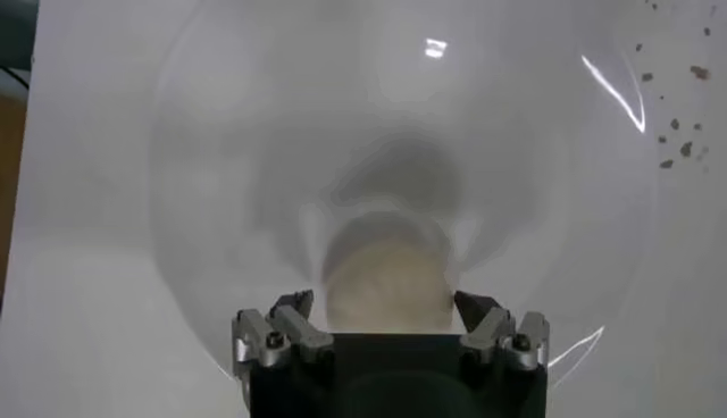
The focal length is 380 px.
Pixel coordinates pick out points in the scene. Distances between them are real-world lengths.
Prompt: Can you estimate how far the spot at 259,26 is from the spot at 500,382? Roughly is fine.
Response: 23 cm

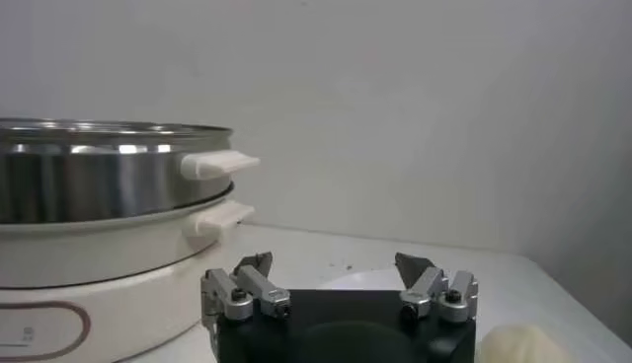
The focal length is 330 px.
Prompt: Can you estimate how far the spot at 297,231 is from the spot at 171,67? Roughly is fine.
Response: 45 cm

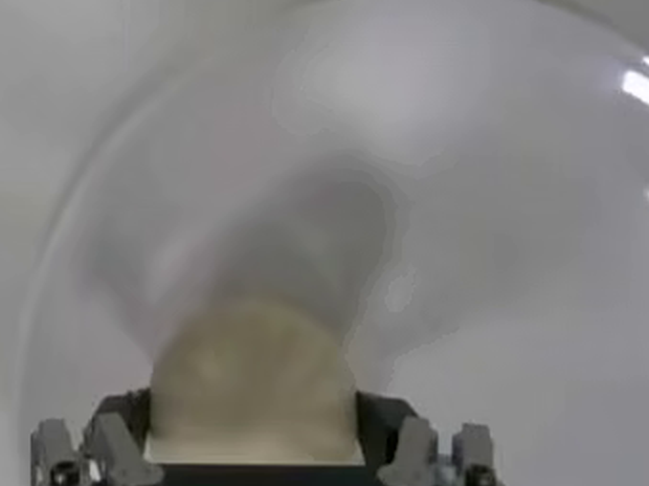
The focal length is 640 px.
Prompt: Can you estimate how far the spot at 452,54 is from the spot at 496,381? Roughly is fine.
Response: 13 cm

